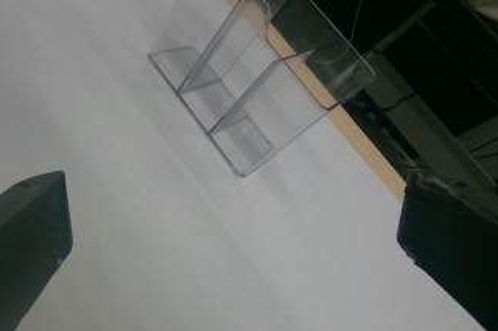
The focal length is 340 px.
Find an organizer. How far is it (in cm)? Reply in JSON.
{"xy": [249, 42], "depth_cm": 20.6}
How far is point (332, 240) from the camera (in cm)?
27.1
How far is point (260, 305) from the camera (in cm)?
20.6
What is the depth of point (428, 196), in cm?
7.6
